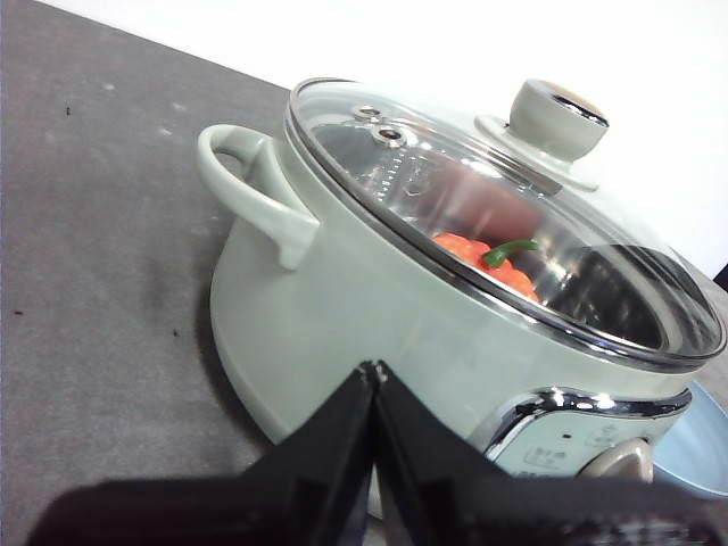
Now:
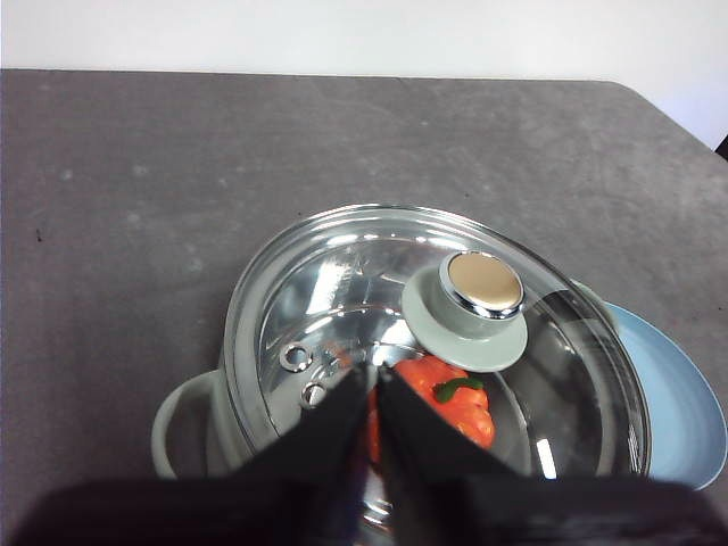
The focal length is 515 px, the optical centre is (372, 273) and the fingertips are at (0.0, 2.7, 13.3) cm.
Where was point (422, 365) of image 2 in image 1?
[466, 240]
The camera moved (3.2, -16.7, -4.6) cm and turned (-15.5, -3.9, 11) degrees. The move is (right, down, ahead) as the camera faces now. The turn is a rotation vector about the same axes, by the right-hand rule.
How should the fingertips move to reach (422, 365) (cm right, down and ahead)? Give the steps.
Match in image 1: (466, 240)
Lens distortion: small
Corrected for the turn = (466, 240) rotated by (15.5, 3.9, -11) degrees = (487, 70)
Parallax in y = 70 − 365 = -295 px
Pixels from centre = 70 − 273 = -203 px
Depth = (focal length × move down − pixels from centre × move ahead) ÷ parallax = (515 × (-16.7) − (-203) × (-4.6)) ÷ (-295) = (-8600.5 − 933.8) ÷ (-295) = -9534.3 ÷ (-295) = 32.3 cm
Right of the camera = (x − centre x) × depth ÷ focal length = (422 − 372) × 32.3 ÷ 515 = 3.1 cm
Down from the camera = (y − centre y) × depth ÷ focal length = (365 − 273) × 32.3 ÷ 515 = 5.8 cm
From the fingertips = (right, down, depth) − fingertips = (3.1, 5.8, 32.3) − (0.0, 2.7, 13.3) = (3.1, 3.1, 19.0) cm
Between the fingers? no
